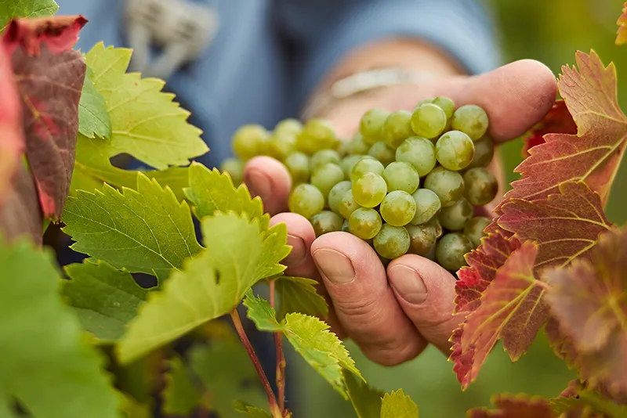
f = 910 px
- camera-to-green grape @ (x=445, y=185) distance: 15.6 in
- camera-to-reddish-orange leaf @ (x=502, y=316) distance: 13.0 in
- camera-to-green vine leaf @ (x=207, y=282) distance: 11.8 in
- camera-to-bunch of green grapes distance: 15.4 in
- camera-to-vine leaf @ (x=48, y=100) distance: 12.0 in
